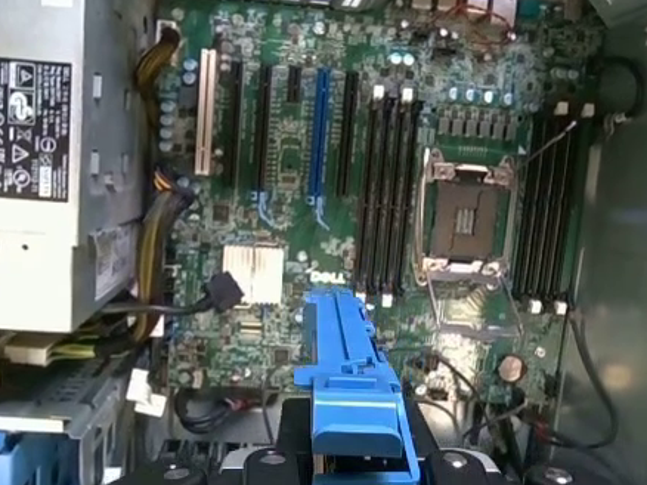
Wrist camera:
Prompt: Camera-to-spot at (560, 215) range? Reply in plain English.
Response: That's 45.1 centimeters.

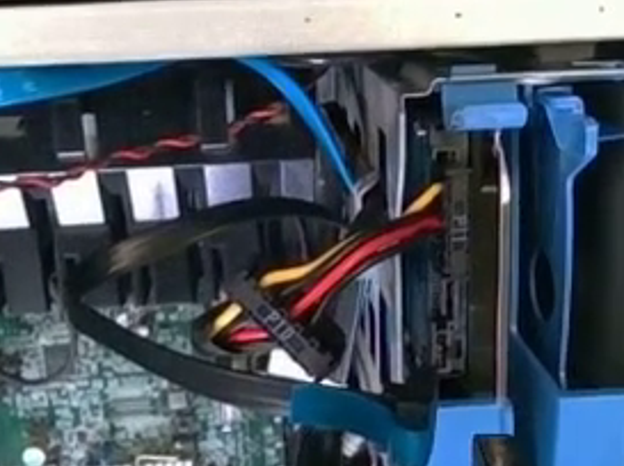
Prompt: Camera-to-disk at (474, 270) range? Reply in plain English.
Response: That's 20.2 centimeters.

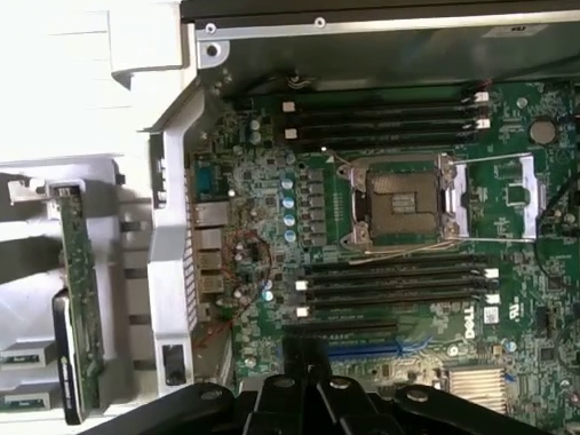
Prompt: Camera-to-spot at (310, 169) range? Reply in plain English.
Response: That's 35.8 centimeters.

